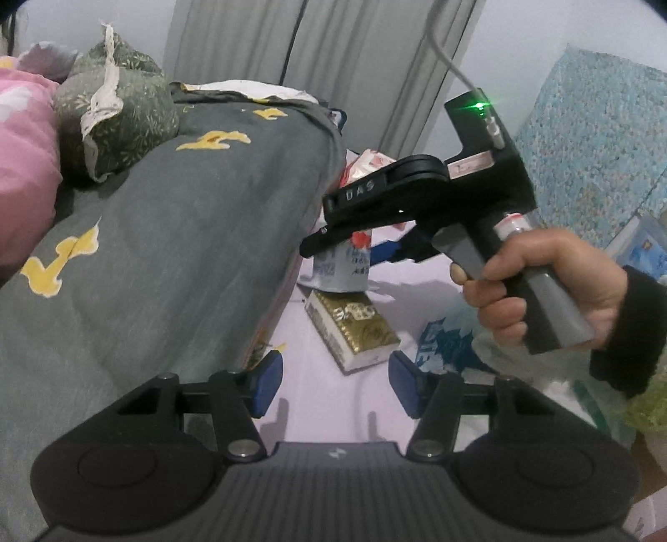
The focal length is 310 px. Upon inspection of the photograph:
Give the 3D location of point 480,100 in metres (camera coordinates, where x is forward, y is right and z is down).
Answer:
(0.165, 0.096, -0.123)

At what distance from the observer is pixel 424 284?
1.161ft

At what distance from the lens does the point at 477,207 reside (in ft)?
0.59

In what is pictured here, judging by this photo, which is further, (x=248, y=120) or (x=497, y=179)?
(x=248, y=120)

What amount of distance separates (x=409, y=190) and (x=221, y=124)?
0.29 metres

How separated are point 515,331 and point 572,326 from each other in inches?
1.47

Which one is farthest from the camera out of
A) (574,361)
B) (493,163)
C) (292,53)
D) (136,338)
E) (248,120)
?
(292,53)

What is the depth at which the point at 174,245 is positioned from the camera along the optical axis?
0.552 ft

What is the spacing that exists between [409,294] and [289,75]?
2258 mm

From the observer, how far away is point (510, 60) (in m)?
1.34

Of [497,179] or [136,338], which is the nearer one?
[136,338]

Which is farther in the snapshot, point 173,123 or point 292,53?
point 292,53

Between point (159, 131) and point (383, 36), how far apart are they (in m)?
2.08

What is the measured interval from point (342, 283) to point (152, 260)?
144 mm

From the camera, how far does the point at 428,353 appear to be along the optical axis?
9.80 inches

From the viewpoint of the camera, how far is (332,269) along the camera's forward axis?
0.25 m

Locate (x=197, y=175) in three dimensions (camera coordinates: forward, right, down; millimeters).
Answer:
(219, -112, -87)

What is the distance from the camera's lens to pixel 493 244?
0.557ft

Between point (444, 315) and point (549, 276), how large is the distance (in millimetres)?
164

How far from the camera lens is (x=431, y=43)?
159.0cm

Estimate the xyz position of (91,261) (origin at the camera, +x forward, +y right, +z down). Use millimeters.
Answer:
(132, -137, -13)

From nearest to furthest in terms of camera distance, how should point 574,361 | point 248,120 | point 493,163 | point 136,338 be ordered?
1. point 136,338
2. point 493,163
3. point 574,361
4. point 248,120

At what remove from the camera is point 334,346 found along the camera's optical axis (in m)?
0.23
